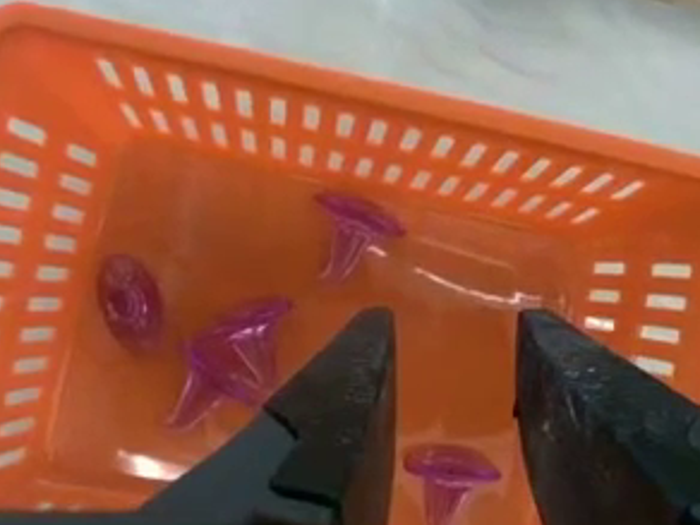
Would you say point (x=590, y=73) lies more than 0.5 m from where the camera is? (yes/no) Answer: no
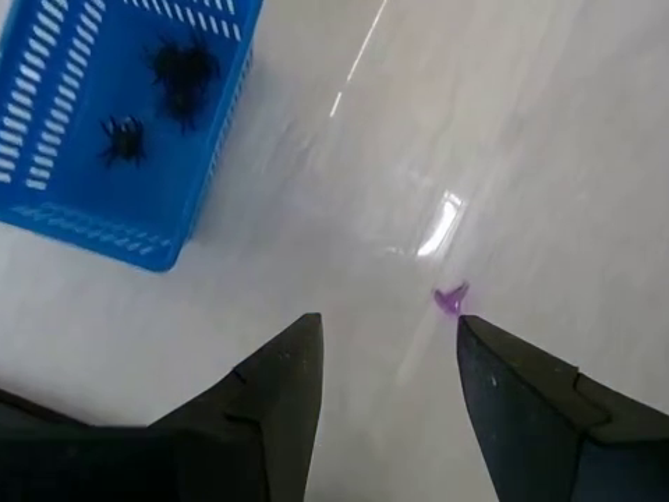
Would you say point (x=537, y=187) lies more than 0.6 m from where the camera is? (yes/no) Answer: no
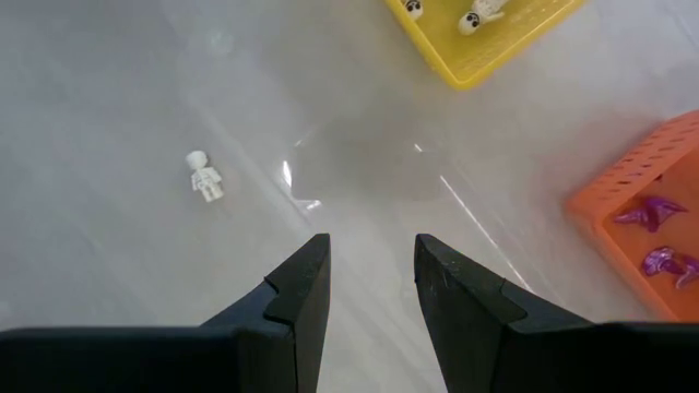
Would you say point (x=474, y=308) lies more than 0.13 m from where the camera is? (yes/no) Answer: no
